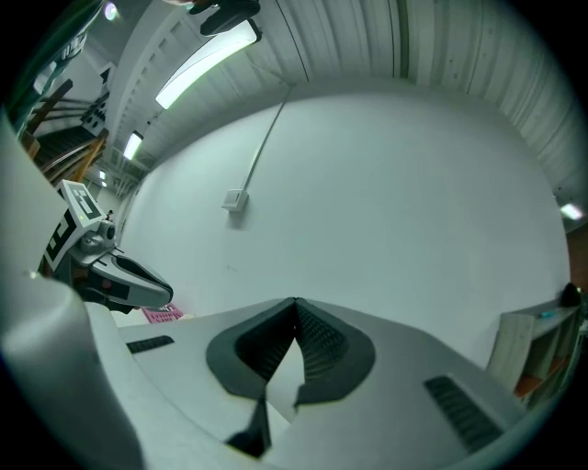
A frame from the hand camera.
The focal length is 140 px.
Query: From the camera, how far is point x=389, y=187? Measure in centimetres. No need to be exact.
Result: 37 cm
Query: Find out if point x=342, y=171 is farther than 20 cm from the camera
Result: yes
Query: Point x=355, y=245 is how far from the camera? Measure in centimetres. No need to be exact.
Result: 35 cm
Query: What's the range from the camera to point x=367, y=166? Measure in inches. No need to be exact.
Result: 16 in
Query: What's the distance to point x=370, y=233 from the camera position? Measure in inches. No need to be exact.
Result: 14 in
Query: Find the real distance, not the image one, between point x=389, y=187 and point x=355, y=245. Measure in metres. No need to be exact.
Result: 0.22 m
